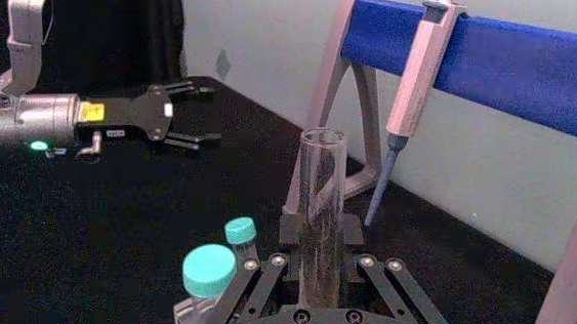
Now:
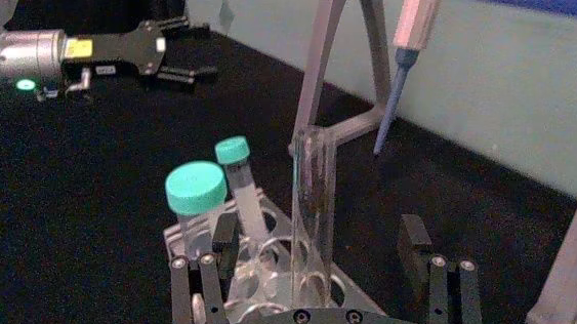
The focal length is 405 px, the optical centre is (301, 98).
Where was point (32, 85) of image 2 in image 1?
[44, 146]
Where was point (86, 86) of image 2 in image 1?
[97, 150]
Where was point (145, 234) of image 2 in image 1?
[145, 296]
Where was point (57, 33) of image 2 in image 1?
[73, 97]
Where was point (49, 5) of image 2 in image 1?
[51, 47]
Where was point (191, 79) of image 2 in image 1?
[196, 145]
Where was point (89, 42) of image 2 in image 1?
[101, 106]
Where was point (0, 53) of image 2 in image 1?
[19, 117]
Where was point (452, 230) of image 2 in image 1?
[435, 300]
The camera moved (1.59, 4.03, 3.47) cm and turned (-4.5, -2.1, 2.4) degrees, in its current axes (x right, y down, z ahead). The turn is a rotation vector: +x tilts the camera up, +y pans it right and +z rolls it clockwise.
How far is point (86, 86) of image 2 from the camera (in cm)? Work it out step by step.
In image 1: (97, 150)
Lens distortion: small
Corrected for the turn = (97, 150) rotated by (4.5, 2.1, -2.4) degrees = (118, 125)
Disparity in y = 125 − 86 = 39 px
Pixels from centre = 125 − 98 = 27 px
Depth = (focal length × move down − pixels from centre × move ahead) / disparity = (405 × 4.03 − 27 × 3.47) / 39 = (1632.15 − 93.69) / 39 = 1538.46 / 39 = 39.4 cm
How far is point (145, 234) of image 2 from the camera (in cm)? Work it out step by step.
In image 1: (145, 296)
Lens distortion: small
Corrected for the turn = (145, 296) rotated by (4.5, 2.1, -2.4) degrees = (174, 261)
Disparity in x = 174 − 145 = 29 px
Pixels from centre = 174 − 301 = -127 px
Depth = (focal length × move right − pixels from centre × move ahead) / disparity = (405 × 1.59 − (-127) × 3.47) / 29 = (643.95 − (-440.69)) / 29 = 1084.64 / 29 = 37.4 cm
